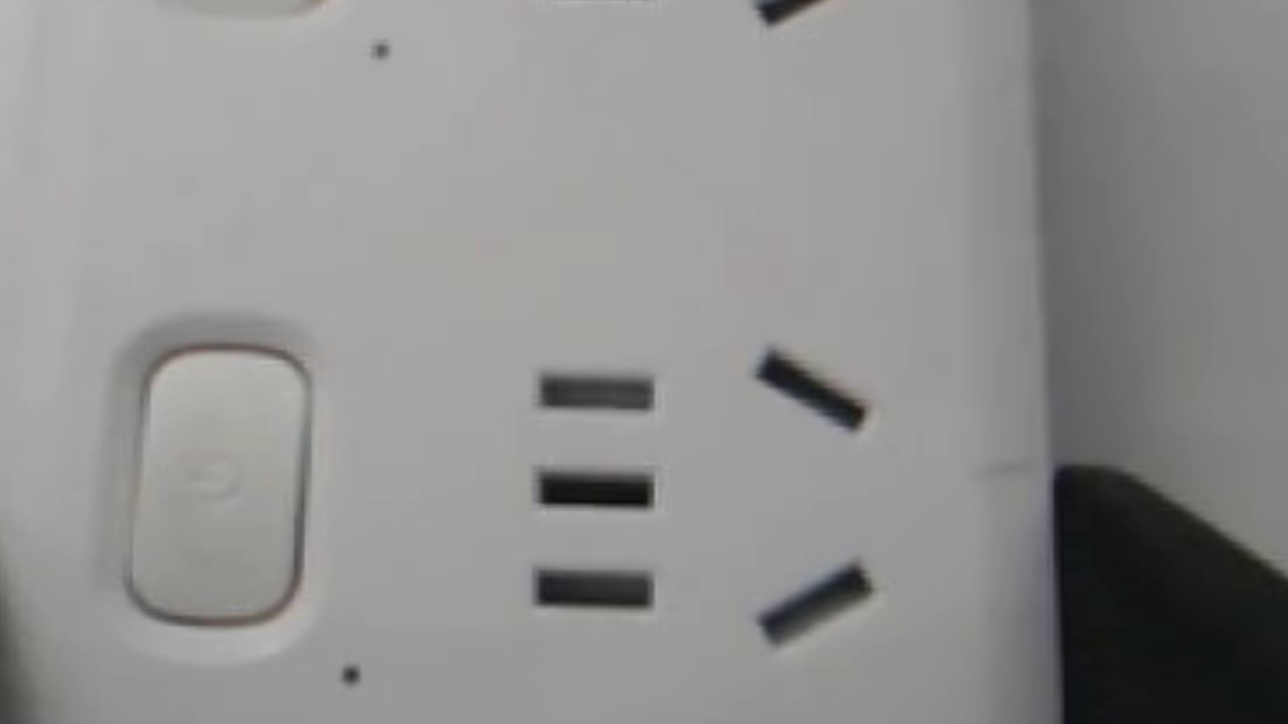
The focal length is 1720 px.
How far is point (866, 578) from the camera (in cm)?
10.0
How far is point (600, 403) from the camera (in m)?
0.102
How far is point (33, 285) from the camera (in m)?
0.106
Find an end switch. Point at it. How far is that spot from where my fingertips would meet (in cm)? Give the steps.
Where the fingertips would meet: pixel (521, 671), depth: about 12.0 cm
End switch: pixel (218, 480), depth: about 10.2 cm
Forward = object depth - fingertip depth = 10.2 - 12.0 = -1.8 cm
Right of the fingertips: about -1.8 cm
Down from the fingertips: about -1.6 cm
Distance = sqrt(forward^2 + right^2 + down^2) = sqrt((-1.8)^2 + (-1.8)^2 + (-1.6)^2) = 3.0 cm
